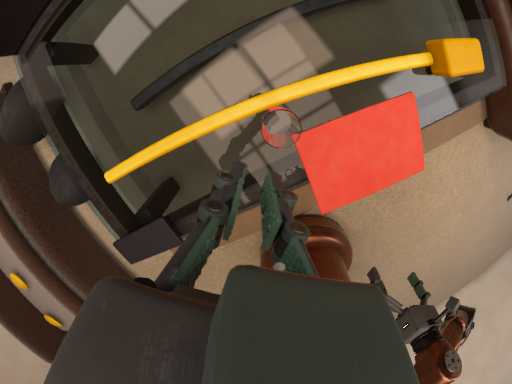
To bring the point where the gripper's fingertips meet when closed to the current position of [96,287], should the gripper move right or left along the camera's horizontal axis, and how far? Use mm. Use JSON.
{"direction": "left", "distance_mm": 35}

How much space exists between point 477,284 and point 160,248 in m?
3.424

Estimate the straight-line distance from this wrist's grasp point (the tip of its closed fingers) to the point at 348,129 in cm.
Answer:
40.8

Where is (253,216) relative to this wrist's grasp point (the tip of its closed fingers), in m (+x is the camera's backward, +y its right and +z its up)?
(-0.962, -0.011, -0.130)

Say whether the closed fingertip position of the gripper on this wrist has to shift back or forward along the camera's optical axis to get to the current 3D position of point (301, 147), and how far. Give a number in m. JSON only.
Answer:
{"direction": "forward", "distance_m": 0.331}

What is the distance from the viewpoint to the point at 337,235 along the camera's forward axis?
1004mm

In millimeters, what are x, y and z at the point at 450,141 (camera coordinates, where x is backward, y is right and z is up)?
(-915, 1164, 302)

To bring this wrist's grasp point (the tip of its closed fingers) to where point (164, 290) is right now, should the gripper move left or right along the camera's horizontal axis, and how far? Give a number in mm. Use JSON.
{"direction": "left", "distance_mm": 31}

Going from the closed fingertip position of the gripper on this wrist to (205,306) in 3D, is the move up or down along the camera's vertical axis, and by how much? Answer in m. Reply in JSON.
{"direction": "down", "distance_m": 0.029}

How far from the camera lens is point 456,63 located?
0.299 meters

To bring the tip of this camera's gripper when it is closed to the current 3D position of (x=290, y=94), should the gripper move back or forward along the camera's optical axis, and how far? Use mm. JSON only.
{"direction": "forward", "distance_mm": 256}

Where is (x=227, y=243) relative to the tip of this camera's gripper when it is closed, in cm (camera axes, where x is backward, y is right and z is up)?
(-105.3, -16.2, -29.8)

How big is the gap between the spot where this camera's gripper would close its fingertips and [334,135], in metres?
0.391

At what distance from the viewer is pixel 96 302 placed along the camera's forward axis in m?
0.034

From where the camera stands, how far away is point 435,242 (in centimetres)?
127.7

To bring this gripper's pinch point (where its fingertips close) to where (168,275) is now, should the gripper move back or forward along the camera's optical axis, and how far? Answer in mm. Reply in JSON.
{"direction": "back", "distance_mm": 100}

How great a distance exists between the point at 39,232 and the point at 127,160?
105.3 cm

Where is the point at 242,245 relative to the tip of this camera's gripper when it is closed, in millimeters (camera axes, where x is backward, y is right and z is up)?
(-1081, -77, -315)

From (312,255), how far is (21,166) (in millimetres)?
1796

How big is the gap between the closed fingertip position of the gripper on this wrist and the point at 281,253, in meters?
0.066
